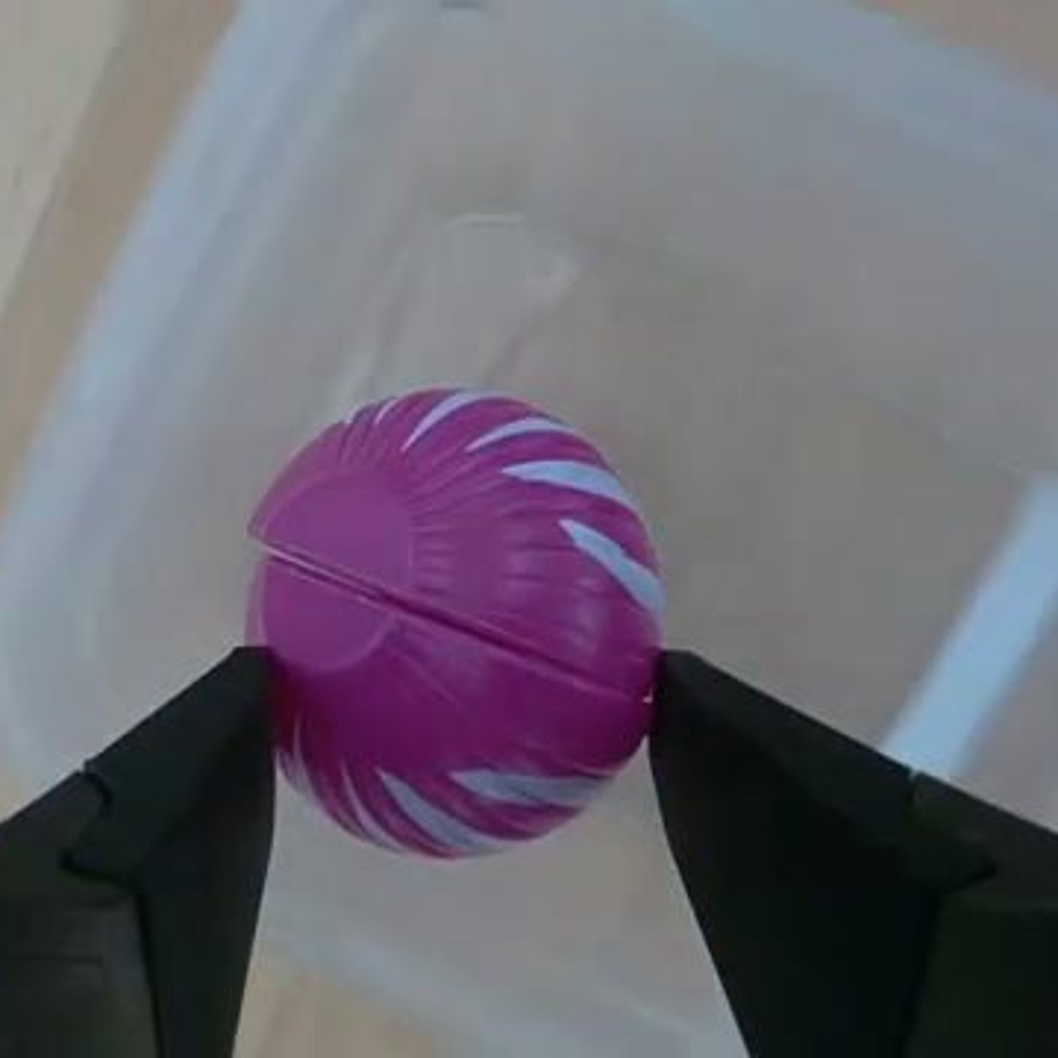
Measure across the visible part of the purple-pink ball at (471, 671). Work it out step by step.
True size ≈ 5.1 cm
Endpoints: (395, 396), (519, 841)
Size in the image = √((519 - 395)² + (841 - 396)²) = 462 px
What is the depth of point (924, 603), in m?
0.15
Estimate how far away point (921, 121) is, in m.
0.15
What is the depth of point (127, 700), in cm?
16.5
